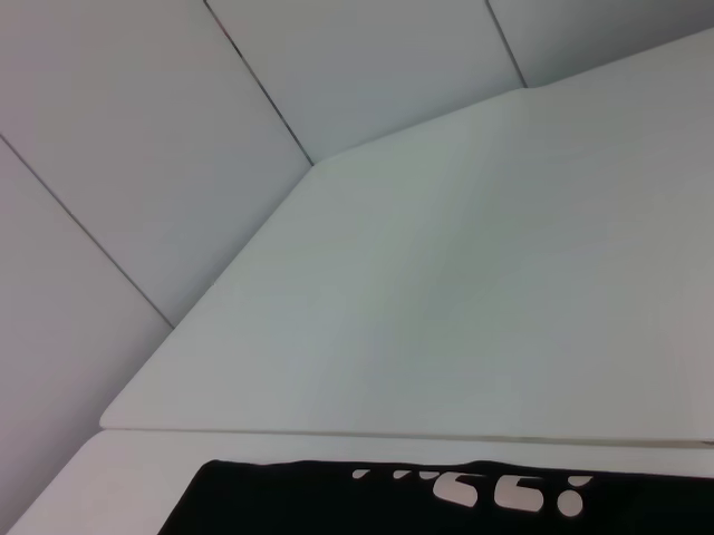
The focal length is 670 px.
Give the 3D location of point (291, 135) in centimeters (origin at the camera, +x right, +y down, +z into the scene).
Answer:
(-12.4, -23.4, 117.5)

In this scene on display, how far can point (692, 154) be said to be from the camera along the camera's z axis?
59.7cm

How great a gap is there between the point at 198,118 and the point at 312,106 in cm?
18.7

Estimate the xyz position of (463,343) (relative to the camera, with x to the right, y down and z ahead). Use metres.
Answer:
(0.083, 0.062, 0.563)

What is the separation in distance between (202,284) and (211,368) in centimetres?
27.3

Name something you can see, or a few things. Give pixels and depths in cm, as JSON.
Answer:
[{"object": "panelled wall", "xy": [169, 134], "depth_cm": 100.5}, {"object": "lettering", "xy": [520, 497], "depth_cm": 38.7}]

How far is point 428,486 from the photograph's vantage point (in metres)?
0.43

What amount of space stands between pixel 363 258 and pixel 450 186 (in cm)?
13.7

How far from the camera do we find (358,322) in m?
0.69

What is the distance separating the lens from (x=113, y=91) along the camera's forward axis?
37.17 inches

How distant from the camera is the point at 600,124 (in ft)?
2.40

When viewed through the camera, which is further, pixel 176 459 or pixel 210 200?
pixel 210 200

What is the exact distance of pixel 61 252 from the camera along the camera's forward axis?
88.1cm

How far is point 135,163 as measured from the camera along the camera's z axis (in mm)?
965

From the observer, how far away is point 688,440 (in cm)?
38.2

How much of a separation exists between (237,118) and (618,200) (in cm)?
68.0

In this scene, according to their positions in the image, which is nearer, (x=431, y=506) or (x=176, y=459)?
(x=431, y=506)

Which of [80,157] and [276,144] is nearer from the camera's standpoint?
[80,157]
